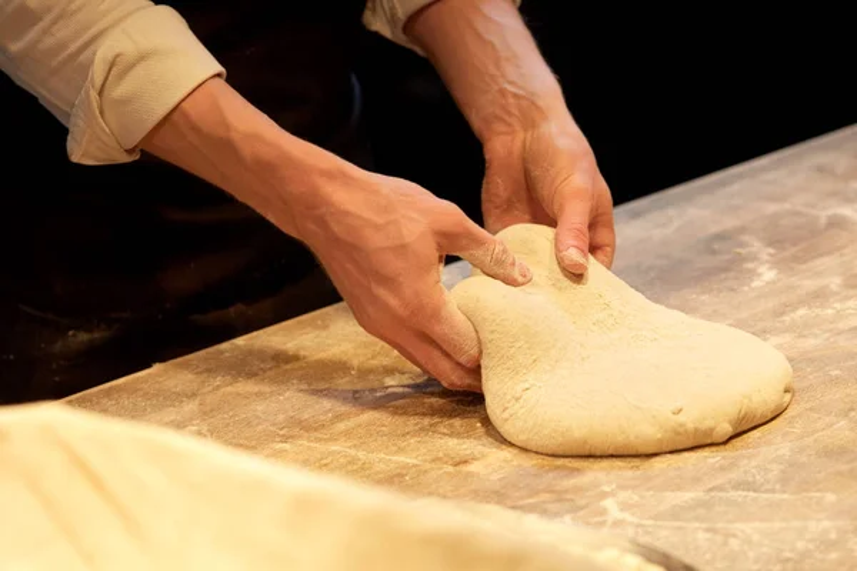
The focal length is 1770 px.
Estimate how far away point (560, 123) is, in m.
1.467
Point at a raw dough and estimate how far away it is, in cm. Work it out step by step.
Position in the image: (610, 361)
Edge pixels: (456, 301), (782, 410)
Span in pixels = √((782 - 456)² + (410 - 301)²) = 344 px
True span ≈ 24.0 cm
Depth = focal length · true span / span in pixels = 1770 · 24.0 / 344 = 123.5 cm
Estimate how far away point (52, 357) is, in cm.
162.4
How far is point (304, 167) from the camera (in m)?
1.308
